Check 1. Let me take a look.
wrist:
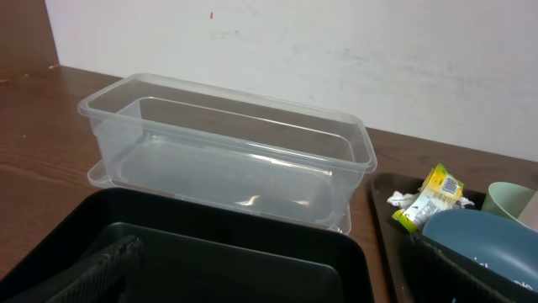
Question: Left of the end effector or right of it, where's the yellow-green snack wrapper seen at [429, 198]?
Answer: Right.

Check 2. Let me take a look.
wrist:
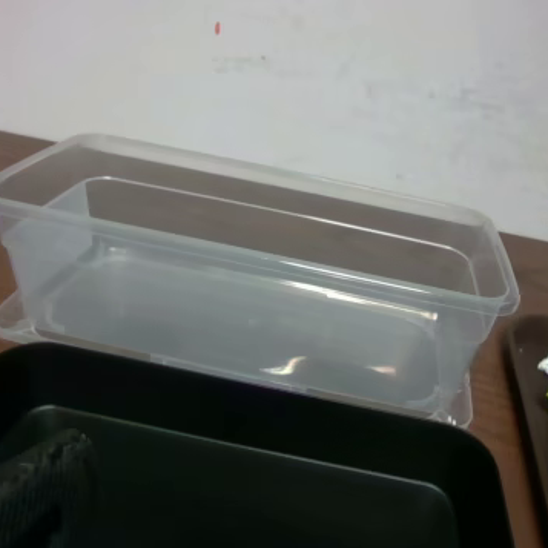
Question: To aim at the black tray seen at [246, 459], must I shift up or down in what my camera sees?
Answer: Down.

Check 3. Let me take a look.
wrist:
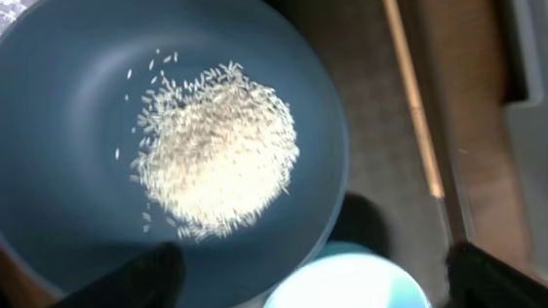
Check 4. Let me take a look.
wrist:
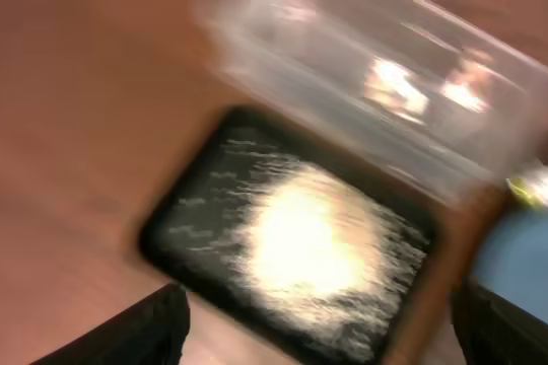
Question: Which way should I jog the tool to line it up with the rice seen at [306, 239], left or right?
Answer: Left.

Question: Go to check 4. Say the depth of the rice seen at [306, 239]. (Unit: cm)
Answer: Roughly 35.6 centimeters.

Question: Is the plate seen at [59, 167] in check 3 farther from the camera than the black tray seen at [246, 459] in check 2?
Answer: Nope.

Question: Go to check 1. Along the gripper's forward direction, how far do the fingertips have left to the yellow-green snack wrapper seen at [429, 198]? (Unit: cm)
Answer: Roughly 21.8 centimeters.

